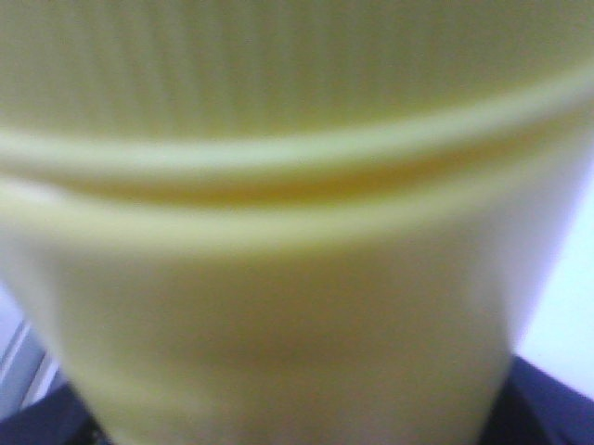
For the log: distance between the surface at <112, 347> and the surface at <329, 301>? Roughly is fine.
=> 12 centimetres
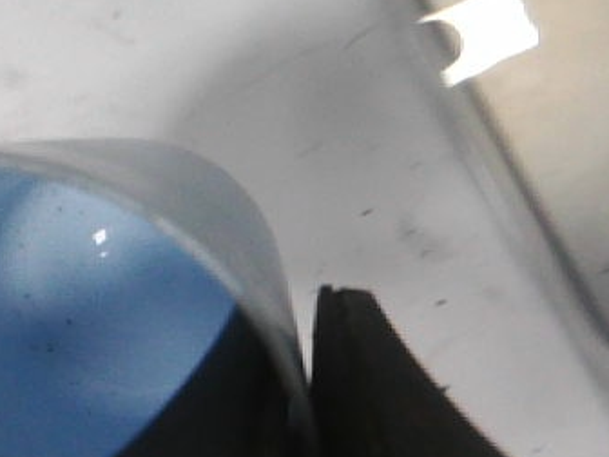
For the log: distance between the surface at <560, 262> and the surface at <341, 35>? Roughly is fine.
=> 8 centimetres
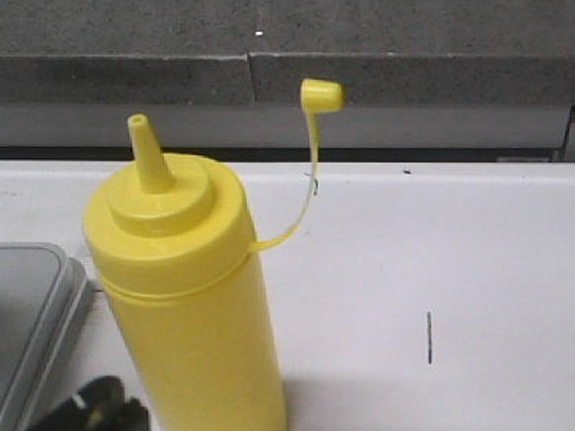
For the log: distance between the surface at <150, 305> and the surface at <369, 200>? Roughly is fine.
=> 27 centimetres
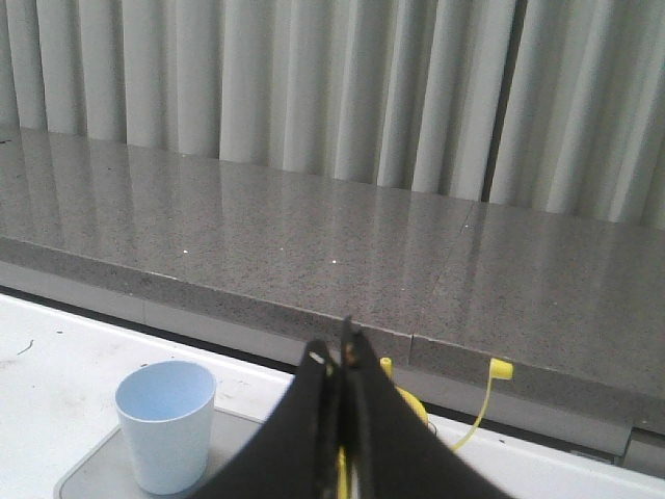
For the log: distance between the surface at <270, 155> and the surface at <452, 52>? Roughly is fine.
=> 51 centimetres
